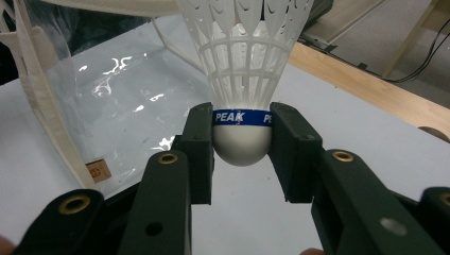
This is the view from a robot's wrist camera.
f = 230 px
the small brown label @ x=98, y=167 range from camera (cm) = 24
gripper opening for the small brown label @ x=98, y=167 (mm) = 16
